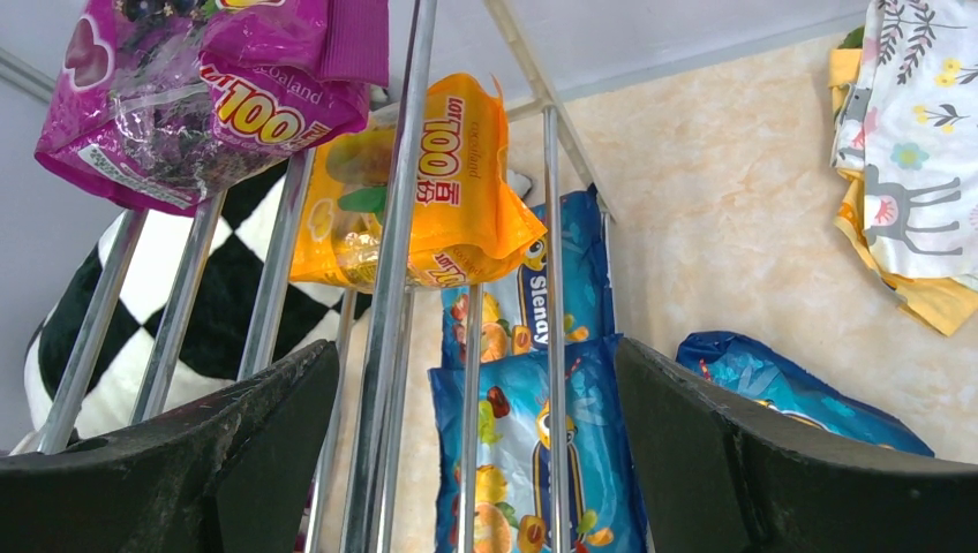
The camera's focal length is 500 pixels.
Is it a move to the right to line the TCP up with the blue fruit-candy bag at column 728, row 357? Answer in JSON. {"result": true}
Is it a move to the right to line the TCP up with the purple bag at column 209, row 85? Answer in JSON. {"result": false}
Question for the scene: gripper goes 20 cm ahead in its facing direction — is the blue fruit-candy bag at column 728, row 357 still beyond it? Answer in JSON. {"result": false}
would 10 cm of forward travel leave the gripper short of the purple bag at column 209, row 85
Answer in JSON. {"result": false}
